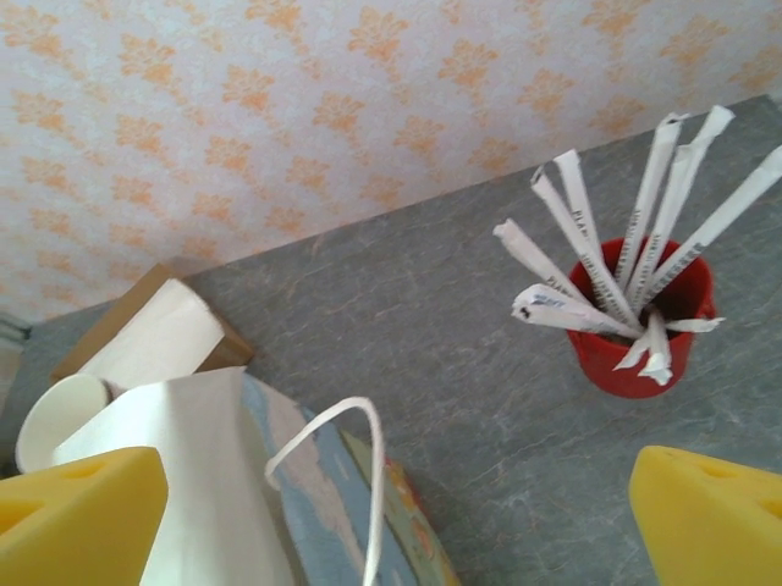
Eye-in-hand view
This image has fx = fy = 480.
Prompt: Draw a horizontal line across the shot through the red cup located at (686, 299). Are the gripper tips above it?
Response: no

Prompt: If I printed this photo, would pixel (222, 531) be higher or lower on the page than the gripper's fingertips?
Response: lower

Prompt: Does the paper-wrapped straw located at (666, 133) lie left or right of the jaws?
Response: right

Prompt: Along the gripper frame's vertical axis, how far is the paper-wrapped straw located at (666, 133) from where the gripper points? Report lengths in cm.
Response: up by 2.8 cm

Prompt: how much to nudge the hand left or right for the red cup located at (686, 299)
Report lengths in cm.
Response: right by 22.7 cm

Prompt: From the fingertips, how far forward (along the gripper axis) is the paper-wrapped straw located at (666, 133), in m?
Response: 0.259 m

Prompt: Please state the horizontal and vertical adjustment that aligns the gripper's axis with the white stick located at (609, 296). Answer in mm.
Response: right by 159 mm / down by 88 mm

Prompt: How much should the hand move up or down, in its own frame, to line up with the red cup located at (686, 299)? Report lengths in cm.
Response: down by 9.8 cm

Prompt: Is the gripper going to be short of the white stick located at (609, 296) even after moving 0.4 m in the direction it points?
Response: no

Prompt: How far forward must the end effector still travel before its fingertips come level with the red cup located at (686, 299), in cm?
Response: 26.2 cm

